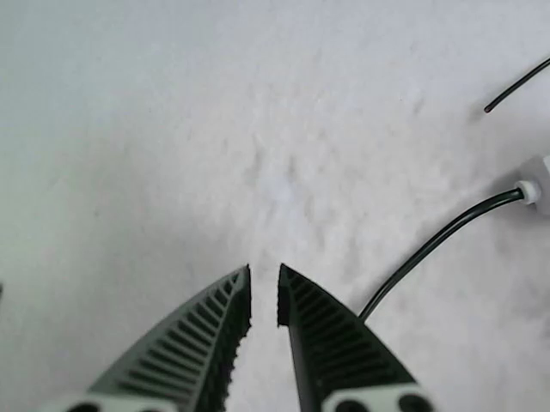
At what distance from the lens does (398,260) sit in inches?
7.35

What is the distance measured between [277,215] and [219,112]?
0.074 m

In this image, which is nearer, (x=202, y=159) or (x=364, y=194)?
(x=364, y=194)

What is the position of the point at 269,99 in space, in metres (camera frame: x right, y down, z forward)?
(-0.004, -0.063, 0.227)

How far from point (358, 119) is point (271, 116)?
0.049 meters

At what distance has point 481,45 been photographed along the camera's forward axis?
217mm

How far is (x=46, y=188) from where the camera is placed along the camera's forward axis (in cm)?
23.1

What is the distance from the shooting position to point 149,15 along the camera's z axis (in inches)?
10.35

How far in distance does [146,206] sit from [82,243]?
0.133 ft

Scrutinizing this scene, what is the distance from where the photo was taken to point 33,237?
222 millimetres

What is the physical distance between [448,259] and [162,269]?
142 mm

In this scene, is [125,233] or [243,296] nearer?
[243,296]

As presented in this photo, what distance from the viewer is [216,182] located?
215 millimetres

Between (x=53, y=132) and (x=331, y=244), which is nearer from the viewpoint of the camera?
(x=331, y=244)

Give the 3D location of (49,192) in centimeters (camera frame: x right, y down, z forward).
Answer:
(-13.3, -0.9, 23.0)

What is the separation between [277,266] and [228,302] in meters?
0.087

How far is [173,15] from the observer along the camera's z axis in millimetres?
260

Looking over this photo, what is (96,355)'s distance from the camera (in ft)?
0.637

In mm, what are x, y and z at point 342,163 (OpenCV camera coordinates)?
(36, -24, 207)

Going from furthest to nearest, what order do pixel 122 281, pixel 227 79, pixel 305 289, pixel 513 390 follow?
pixel 227 79
pixel 122 281
pixel 513 390
pixel 305 289

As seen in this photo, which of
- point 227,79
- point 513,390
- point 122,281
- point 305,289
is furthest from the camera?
point 227,79

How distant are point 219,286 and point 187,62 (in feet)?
0.580

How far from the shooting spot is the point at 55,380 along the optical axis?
0.633 feet
